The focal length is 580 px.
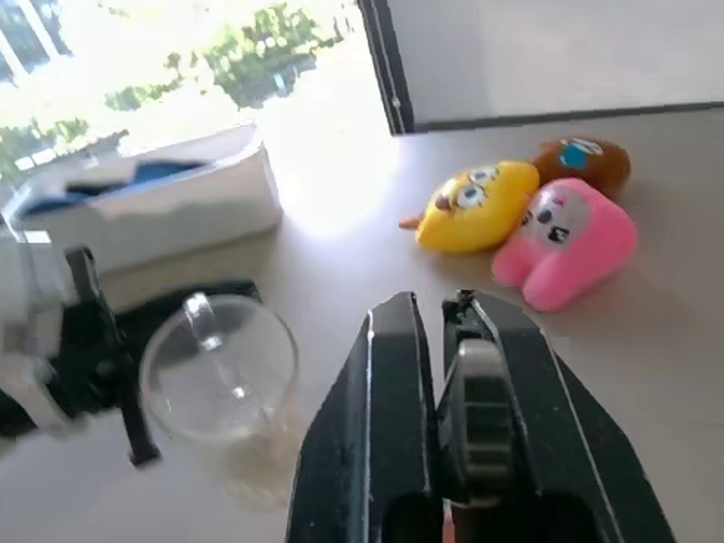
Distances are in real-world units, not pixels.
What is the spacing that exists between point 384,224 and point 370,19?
35.7 cm

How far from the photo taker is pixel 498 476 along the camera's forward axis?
0.198 feet

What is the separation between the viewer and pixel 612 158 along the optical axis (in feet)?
1.56

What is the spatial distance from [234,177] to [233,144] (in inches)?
4.09

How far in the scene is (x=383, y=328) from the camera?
0.08 m

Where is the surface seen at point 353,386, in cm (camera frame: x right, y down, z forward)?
(-0.1, 1.4, 7.2)

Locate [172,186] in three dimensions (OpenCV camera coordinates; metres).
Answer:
(-0.181, -0.081, 0.567)

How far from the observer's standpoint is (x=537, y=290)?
1.335 ft

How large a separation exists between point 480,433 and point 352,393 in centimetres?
1.6

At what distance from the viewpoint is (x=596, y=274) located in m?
0.40

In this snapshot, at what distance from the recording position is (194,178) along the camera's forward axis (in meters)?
0.56

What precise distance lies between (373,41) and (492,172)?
1.307 feet

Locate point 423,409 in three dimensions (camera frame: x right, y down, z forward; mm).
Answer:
(7, 16, 66)

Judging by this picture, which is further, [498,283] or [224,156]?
[224,156]

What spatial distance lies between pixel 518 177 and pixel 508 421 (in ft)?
1.40

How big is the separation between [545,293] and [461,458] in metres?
0.36

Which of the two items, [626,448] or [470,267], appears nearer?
[626,448]

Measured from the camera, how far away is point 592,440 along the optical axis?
0.209 ft

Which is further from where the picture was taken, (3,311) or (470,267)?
(470,267)

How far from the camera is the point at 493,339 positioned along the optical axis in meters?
0.08

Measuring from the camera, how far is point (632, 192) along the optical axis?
0.50 metres

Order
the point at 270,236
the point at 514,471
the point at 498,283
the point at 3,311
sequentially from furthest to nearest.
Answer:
the point at 270,236
the point at 498,283
the point at 3,311
the point at 514,471

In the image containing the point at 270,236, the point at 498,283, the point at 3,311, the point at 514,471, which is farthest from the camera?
the point at 270,236
